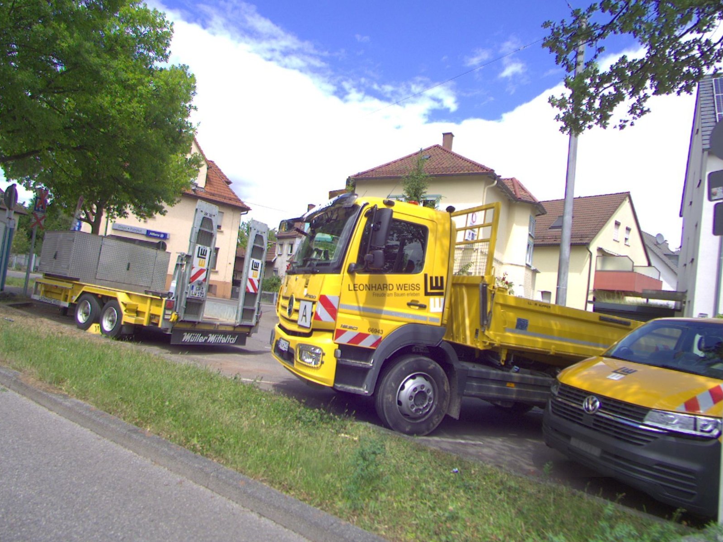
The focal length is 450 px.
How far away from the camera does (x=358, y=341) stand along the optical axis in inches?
197

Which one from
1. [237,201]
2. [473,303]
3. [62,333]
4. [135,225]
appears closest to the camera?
[473,303]

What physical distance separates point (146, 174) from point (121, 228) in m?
21.7

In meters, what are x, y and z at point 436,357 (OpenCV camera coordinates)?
(0.94, 1.06, 5.61)

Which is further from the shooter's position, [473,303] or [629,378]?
[473,303]

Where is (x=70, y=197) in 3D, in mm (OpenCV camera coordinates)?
(-9658, -2351, 14685)

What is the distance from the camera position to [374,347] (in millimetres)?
5093

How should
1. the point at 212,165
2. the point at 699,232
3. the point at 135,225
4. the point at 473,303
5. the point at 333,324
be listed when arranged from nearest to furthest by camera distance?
the point at 333,324 → the point at 473,303 → the point at 699,232 → the point at 135,225 → the point at 212,165

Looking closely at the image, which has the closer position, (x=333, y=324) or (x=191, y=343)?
(x=333, y=324)

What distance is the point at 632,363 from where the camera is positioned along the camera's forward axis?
182 inches

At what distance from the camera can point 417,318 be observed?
17.3 ft

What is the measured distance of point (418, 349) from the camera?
6169mm

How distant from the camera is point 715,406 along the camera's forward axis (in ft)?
12.0

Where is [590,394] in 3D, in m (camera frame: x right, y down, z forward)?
(2.25, 1.17, 4.41)

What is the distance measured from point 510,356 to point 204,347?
260 inches

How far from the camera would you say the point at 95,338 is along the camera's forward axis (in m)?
7.89

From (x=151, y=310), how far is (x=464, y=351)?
5.96m

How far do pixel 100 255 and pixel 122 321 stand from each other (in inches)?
110

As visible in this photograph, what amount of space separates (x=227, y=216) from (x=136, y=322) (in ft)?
99.6

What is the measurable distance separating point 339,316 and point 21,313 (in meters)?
8.54

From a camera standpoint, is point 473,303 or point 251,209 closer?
point 473,303

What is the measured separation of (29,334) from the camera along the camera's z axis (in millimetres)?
6764

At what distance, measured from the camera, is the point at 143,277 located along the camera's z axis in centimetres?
1140
